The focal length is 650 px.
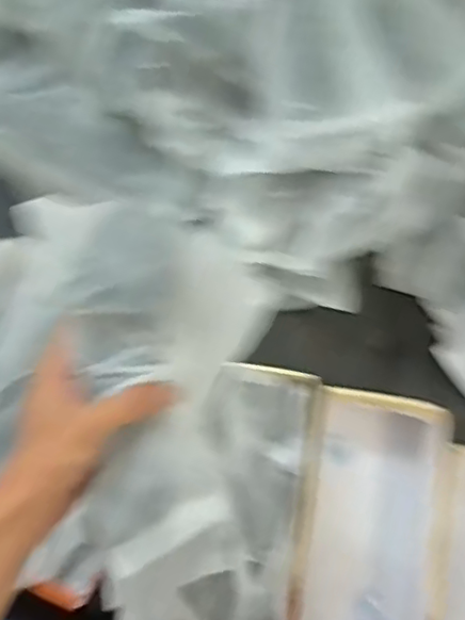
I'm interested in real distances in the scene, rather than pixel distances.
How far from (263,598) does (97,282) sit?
0.394 metres

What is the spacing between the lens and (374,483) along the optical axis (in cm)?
74.5

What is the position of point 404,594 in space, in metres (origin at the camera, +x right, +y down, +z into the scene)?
(0.180, 0.295, 0.715)

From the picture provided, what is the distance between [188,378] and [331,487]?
36.2 cm

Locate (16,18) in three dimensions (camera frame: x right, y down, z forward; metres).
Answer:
(-0.262, -0.354, 0.754)

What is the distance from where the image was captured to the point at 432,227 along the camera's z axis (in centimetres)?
72.8

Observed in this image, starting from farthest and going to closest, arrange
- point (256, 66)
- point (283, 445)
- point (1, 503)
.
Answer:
point (283, 445) → point (256, 66) → point (1, 503)

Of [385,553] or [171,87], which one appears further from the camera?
[385,553]

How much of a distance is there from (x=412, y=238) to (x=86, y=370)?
441 mm

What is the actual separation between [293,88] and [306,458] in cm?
37.2

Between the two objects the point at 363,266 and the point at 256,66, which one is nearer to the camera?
the point at 256,66

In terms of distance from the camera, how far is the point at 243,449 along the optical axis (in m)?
0.686

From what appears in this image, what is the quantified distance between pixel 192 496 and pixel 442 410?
1.136ft

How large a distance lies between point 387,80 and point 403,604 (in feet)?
1.774

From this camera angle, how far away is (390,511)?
29.10 inches

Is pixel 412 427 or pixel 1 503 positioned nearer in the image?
pixel 1 503

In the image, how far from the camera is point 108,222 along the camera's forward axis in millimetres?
416

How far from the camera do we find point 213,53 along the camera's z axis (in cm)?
62.7

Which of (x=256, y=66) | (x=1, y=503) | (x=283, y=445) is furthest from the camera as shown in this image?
(x=283, y=445)

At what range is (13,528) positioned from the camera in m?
0.406

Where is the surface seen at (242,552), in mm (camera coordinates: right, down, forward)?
(10, 238, 672)

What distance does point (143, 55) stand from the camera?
0.697 metres

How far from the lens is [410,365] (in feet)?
2.526
